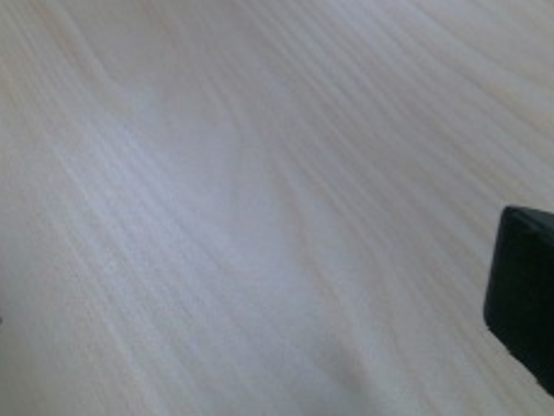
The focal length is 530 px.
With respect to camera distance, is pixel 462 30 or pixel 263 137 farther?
pixel 462 30

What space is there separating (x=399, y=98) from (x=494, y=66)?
4.1cm

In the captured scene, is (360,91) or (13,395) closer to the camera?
(13,395)

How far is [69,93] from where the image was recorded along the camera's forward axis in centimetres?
17.8

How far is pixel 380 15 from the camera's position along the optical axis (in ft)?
0.707

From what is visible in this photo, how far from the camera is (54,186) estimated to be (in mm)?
162

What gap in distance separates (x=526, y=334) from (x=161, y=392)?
0.290 feet

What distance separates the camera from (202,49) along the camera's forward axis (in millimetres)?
196

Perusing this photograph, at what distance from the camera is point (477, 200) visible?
18.2 centimetres

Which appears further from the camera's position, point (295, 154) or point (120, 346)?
point (295, 154)

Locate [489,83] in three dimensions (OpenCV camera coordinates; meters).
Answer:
(0.076, -0.046, 0.206)

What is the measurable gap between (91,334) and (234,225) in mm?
54

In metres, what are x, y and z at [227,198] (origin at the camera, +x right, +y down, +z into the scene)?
(-0.016, -0.003, 0.169)

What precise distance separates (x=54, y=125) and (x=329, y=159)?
94 millimetres

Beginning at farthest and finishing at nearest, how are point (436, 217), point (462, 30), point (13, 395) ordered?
1. point (462, 30)
2. point (436, 217)
3. point (13, 395)

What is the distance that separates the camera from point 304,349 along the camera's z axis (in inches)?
5.96

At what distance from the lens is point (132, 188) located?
6.51 inches

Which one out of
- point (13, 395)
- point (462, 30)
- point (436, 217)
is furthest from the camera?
point (462, 30)

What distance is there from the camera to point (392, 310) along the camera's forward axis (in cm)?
16.1

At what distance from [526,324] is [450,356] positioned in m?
0.064

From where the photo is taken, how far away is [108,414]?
13.5 centimetres

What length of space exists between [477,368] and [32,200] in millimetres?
139

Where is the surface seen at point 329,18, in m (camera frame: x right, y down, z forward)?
(0.020, -0.075, 0.211)
